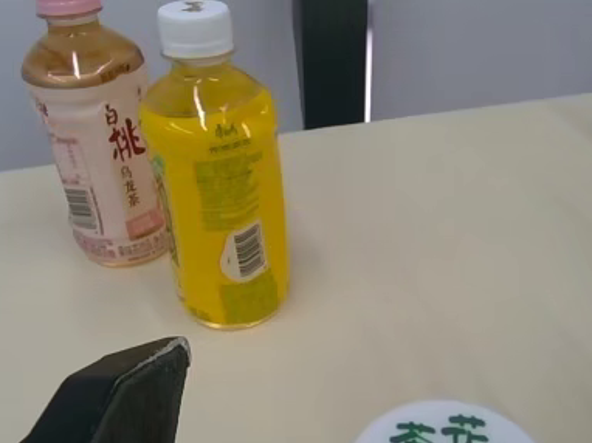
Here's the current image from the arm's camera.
Actual length of the yellow bottle at (206, 115), please. [metres]

0.156

Check whether the yellow bottle at (206, 115) measures more than 0.08 meters from side to side.

Nope

